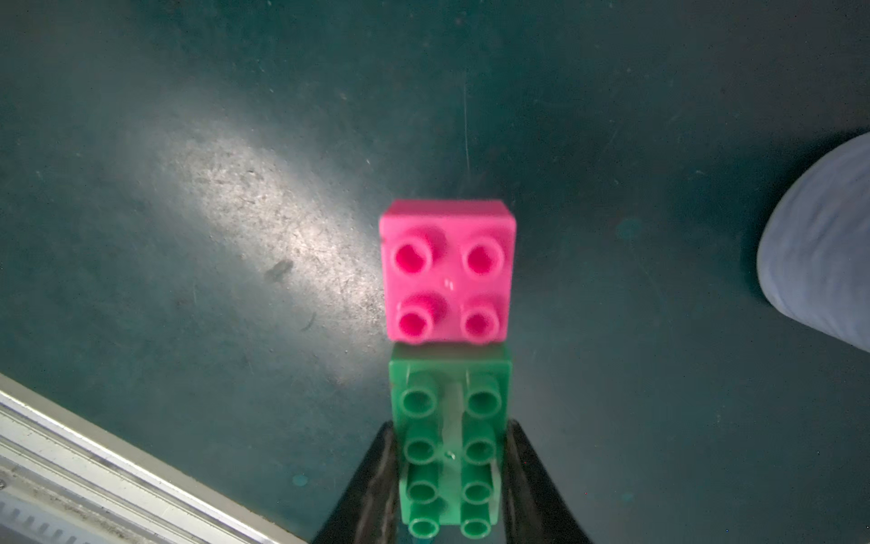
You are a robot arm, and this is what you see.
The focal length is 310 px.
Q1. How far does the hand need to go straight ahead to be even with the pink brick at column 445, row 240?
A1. It's 1 cm.

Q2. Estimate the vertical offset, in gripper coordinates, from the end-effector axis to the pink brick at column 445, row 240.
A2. Shift 6 cm up.

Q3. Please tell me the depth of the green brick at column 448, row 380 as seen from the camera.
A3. Somewhere near 8 cm.

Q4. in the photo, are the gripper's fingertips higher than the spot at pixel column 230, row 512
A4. Yes.

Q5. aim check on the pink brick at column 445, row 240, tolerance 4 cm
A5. no

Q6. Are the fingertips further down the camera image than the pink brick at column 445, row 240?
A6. Yes.

